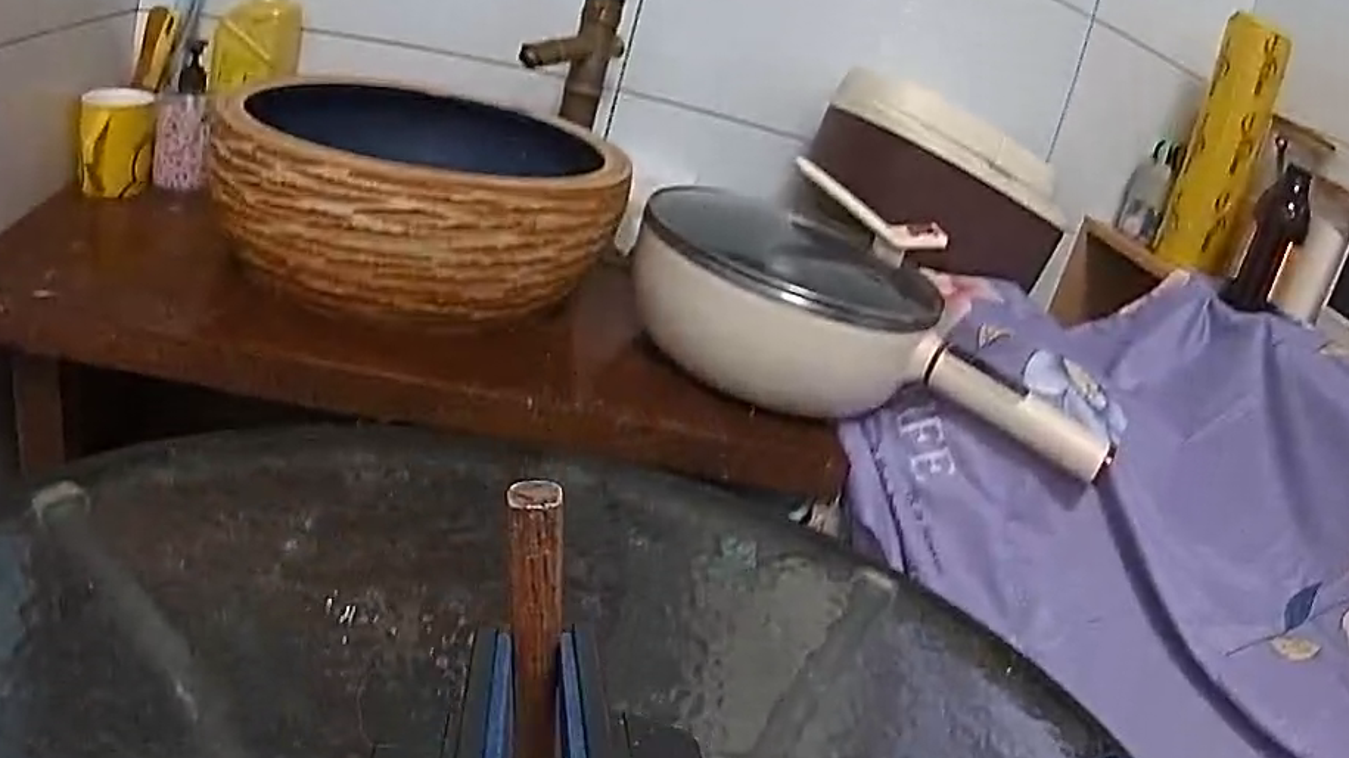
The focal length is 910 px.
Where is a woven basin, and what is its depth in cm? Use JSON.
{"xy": [381, 201], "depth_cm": 63.6}
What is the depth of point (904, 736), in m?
0.45
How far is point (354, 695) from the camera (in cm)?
39.9
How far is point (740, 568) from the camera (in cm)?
55.9
